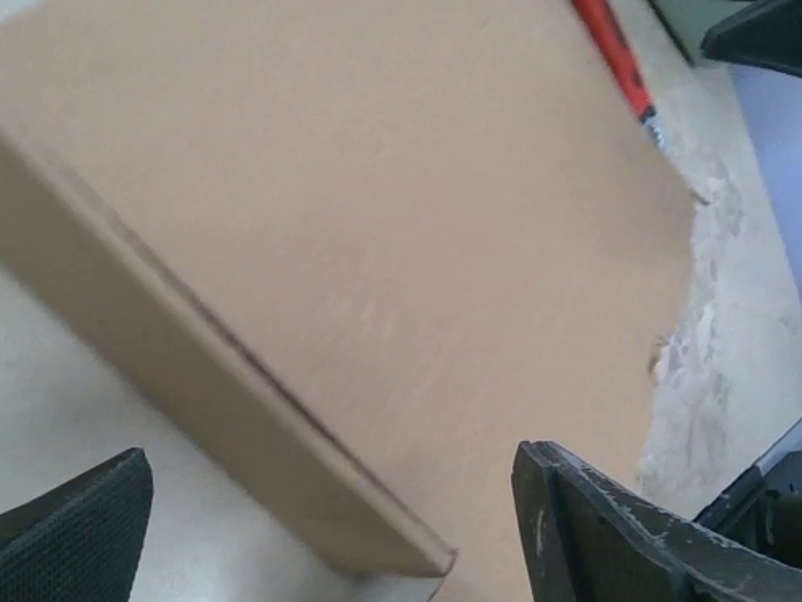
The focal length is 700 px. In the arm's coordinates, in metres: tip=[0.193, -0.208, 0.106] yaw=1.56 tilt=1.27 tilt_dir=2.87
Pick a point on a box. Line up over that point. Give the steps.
Box: at (290, 150)
Spot straight below the gripper: (258, 472)
Gap right in the image ≈ 0.002 m
Gap up in the image ≈ 0.092 m
Image right, in the arm's axes = (cos(yaw), sin(yaw)) = (cos(1.56), sin(1.56)) = (0.011, 1.000)
Image up, in the arm's axes = (-sin(yaw), cos(yaw)) = (-1.000, 0.011)
Move = gap right · image right + gap up · image up = 0.002 · (0.011, 1.000) + 0.092 · (-1.000, 0.011) = (-0.092, 0.003) m
Target = tip + move = (0.193, -0.208) + (-0.092, 0.003) = (0.101, -0.205) m
Distance to move = √((-0.092)² + 0.003²) = 0.092 m
Lined up before the move (within 0.02 m)? 0.092 ≥ 0.02, so no
